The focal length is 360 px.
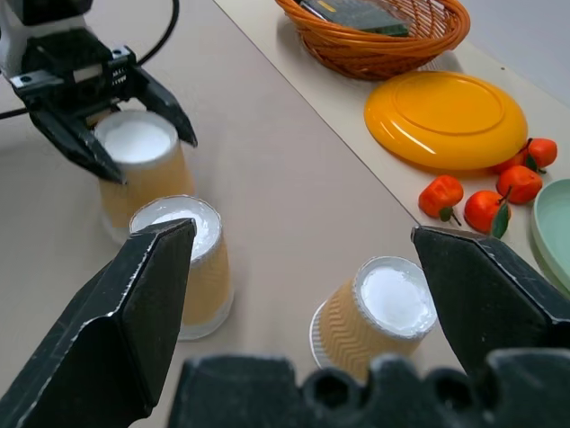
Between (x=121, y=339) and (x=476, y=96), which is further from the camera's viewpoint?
(x=476, y=96)

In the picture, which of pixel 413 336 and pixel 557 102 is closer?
pixel 413 336

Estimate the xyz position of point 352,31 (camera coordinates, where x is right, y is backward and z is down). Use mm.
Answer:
(82, -427, -221)

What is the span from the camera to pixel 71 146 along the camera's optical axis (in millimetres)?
218

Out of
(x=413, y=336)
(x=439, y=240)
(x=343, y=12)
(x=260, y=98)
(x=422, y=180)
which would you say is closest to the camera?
(x=439, y=240)

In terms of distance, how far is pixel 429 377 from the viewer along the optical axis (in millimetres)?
49

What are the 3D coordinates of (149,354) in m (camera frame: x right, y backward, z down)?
(-0.026, -0.066, 0.027)

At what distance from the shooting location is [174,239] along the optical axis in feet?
0.277

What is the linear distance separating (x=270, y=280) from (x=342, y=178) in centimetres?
15.1

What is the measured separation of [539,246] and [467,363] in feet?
1.115

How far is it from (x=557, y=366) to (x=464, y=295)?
0.085ft

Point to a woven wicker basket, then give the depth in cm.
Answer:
(384,38), 42.9 cm

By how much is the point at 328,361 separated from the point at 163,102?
0.225 meters

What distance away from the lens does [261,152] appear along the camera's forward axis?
1.290 feet

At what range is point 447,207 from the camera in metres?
0.345

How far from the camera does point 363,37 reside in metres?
0.427

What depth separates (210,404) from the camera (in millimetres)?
43

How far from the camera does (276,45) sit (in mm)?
548
